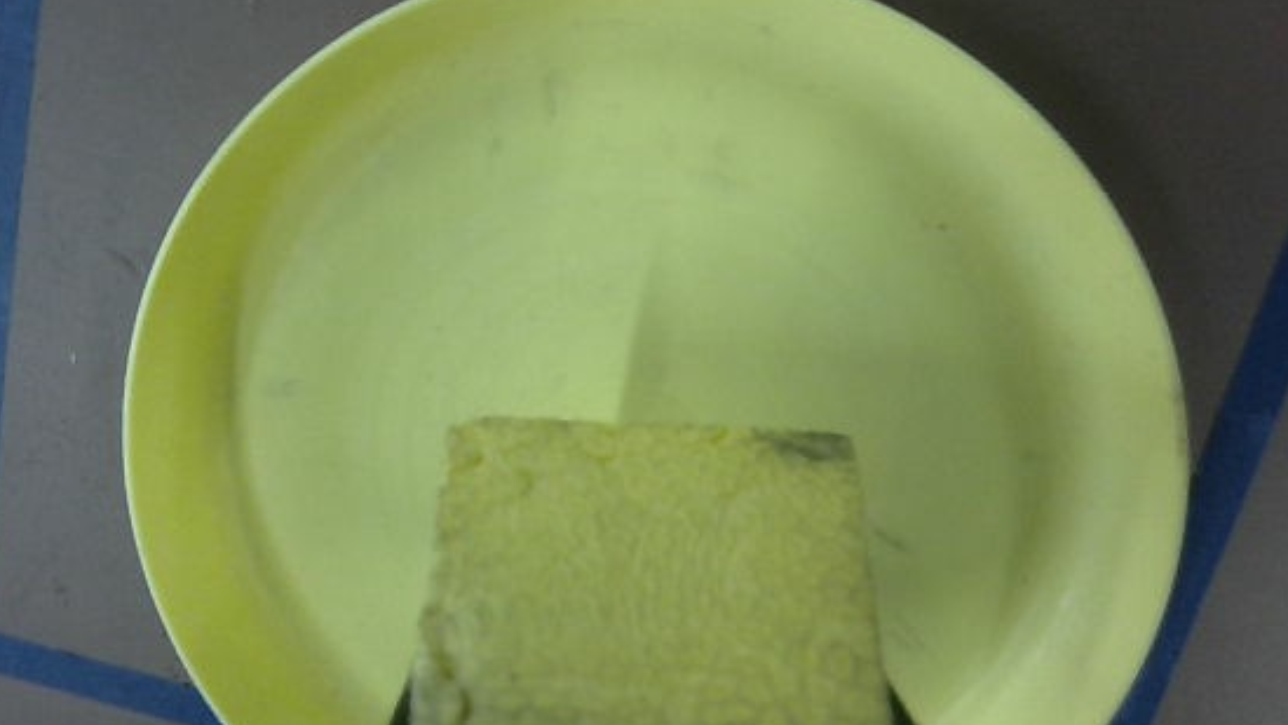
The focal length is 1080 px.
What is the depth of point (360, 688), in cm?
22.2
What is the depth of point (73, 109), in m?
0.20
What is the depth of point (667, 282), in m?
0.20
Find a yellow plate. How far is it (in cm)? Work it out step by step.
Position in the image: (599, 184)
Edges: (133, 357), (1177, 369)
Size in pixels = √((1177 − 133)² + (369 − 357)²) = 1044 px
Actual size ≈ 17.7 cm
Distance from the camera = focal length × actual size ÷ size in pixels = 1080 × 17.7 ÷ 1044 = 18.3 cm
